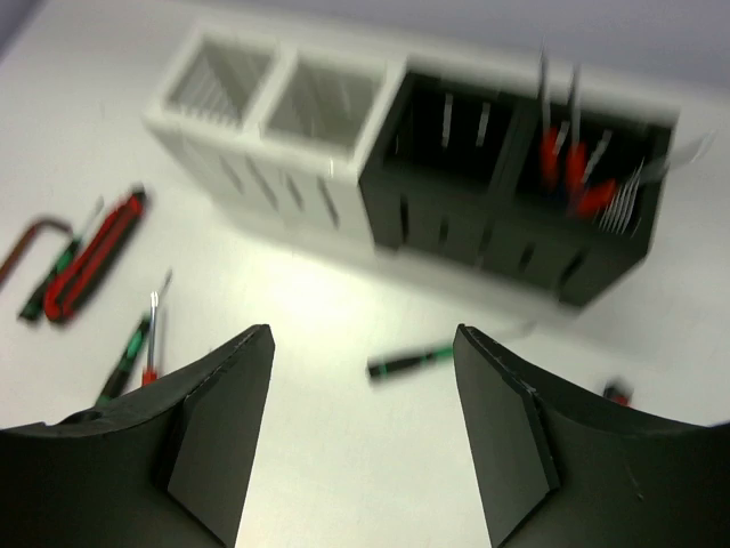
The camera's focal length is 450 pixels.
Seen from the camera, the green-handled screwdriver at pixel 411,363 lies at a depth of 0.38m.
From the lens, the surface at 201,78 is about 0.39m away.
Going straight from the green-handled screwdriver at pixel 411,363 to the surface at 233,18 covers 0.48m.
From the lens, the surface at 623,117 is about 0.30m away.
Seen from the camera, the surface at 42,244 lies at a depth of 0.48m.
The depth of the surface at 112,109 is 0.53m.
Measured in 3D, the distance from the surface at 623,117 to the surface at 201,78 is 0.33m.
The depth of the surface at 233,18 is 0.56m.
